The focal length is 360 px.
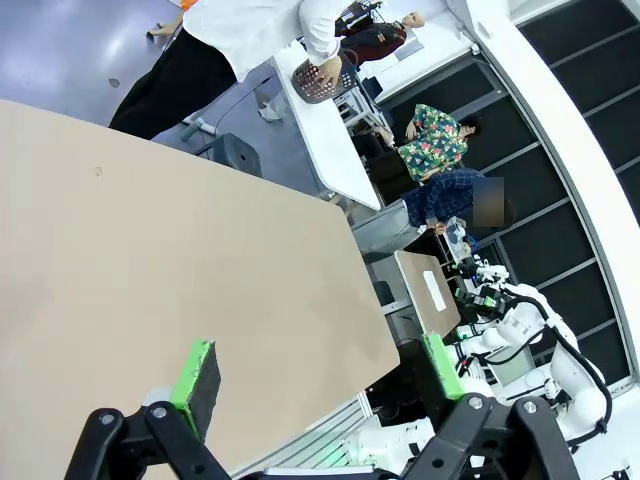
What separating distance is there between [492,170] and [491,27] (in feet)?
7.201

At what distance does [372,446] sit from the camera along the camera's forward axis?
945 millimetres

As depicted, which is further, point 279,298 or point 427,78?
point 427,78

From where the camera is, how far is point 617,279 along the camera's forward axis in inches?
124.90

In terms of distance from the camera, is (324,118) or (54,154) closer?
(54,154)

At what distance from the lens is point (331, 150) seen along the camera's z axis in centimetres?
156.6

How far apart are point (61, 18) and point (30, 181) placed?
2043 mm

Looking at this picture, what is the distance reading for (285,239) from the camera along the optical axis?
0.897 m

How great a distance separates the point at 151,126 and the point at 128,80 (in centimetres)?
106.5

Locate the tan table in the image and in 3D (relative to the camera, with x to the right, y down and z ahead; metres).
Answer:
(151, 259), at (-0.263, 0.021, 0.530)

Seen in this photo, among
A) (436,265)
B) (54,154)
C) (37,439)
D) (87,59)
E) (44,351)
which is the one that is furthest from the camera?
(436,265)

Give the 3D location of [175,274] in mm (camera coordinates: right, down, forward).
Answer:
(-234, 47, 561)

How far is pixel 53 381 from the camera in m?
0.321

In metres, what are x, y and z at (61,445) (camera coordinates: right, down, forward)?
(-0.290, 0.225, 0.290)

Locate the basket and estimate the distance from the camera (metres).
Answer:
(311, 91), 1.526 metres

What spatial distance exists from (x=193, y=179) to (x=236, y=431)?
18.87 inches

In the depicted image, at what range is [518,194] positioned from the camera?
13.641ft

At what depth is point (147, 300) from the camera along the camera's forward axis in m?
0.493

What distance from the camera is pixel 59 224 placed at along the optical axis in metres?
0.408
